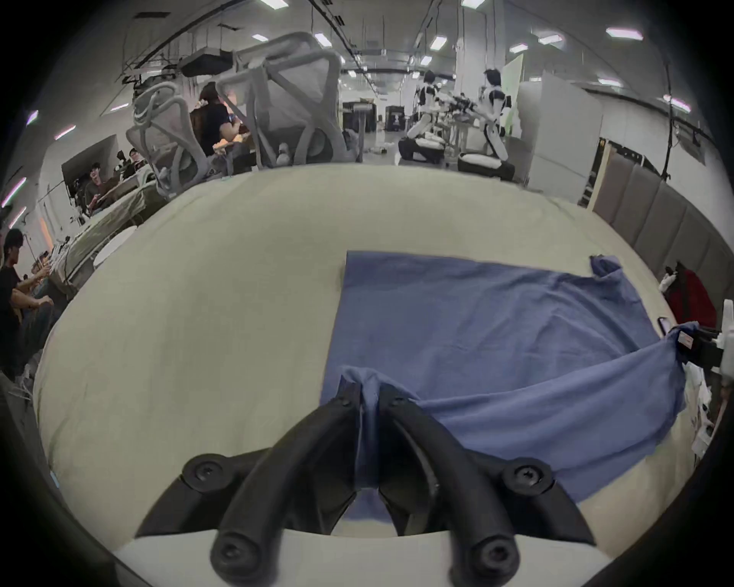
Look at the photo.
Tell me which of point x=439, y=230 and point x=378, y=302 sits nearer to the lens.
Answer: point x=378, y=302
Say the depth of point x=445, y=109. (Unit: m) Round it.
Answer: 2.16
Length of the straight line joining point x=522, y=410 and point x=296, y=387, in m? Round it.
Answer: 0.18
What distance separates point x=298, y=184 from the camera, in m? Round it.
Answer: 0.53
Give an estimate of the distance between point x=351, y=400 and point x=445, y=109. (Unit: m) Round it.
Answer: 3.51
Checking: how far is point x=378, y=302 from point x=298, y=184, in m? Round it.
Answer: 0.48
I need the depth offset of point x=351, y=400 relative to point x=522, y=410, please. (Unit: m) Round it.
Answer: -0.03
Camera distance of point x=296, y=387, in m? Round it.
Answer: 0.16
